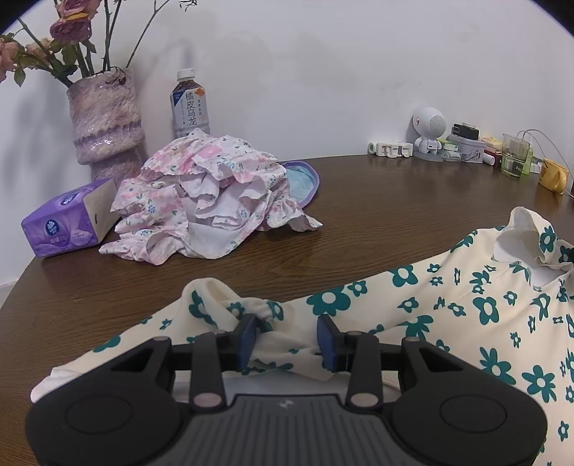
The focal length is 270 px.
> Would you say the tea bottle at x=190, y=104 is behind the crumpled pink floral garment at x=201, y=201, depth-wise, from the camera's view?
yes
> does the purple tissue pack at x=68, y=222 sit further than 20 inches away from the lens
no
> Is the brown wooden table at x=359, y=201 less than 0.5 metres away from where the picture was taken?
yes
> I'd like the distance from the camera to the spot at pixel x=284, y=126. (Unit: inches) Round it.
Depth: 20 inches.
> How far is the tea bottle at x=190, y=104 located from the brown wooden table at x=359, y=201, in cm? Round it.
It comes to 32 centimetres.
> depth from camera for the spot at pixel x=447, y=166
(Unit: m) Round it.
0.51 metres or so.
